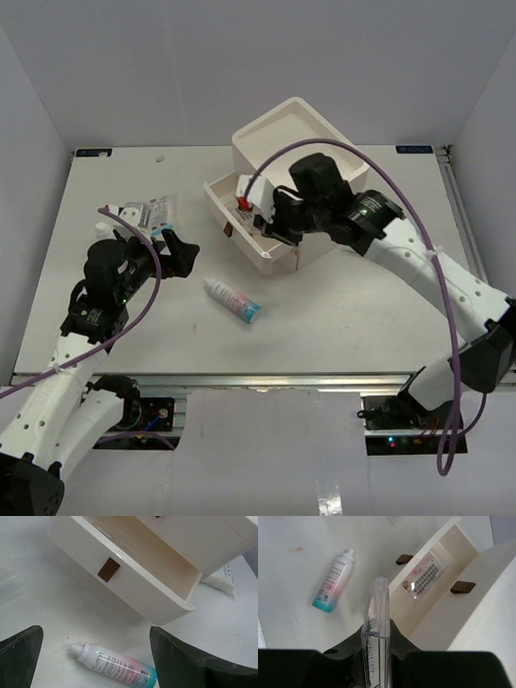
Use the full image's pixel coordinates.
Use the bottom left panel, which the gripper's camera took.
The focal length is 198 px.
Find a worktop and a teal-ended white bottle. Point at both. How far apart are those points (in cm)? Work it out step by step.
Worktop: pixel (36, 606), depth ≈ 36.1 cm
Teal-ended white bottle: pixel (113, 666), depth ≈ 32.4 cm
Difference in the image plane ≈ 17.0 cm
Depth difference = 36.1 - 32.4 = 3.7 cm
Straight-line distance = √(difference in the image plane² + depth difference²) = √(17.0² + 3.7²) = 17.4 cm
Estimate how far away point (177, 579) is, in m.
0.379
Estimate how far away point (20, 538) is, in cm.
40.4
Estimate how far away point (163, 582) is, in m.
0.383
